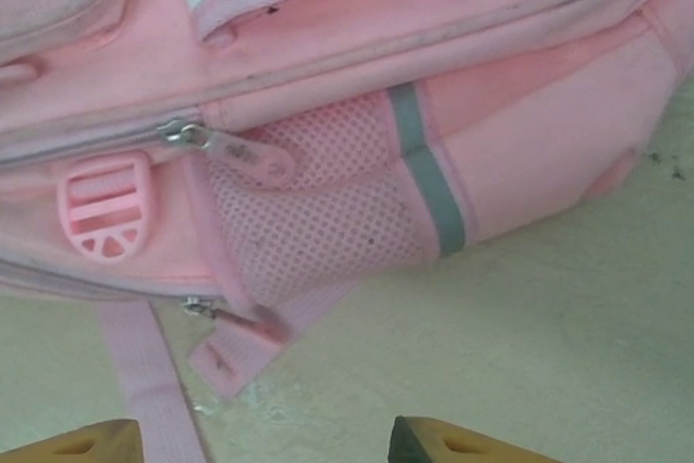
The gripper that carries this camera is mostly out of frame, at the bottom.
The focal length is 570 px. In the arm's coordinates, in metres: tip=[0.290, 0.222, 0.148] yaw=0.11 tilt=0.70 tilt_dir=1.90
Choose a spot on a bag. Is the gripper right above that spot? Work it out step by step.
Bag: pixel (260, 109)
Going straight down, the gripper lands at: (334, 398)
Error right in the picture ≈ -0.017 m
Error up in the picture ≈ 0.094 m
Picture right, in the arm's axes = (cos(yaw), sin(yaw)) = (cos(0.11), sin(0.11)) = (0.994, 0.110)
Picture up, in the arm's axes = (-sin(yaw), cos(yaw)) = (-0.110, 0.994)
Move = error right × picture right + error up × picture up = -0.017 × (0.994, 0.110) + 0.094 × (-0.110, 0.994) = (-0.027, 0.092) m
New position = tip + move = (0.290, 0.222) + (-0.027, 0.092) = (0.263, 0.314) m
Distance to move = √((-0.027)² + 0.092²) = 0.096 m
Lined up (within 0.02 m)? 0.096 ≥ 0.02, so no
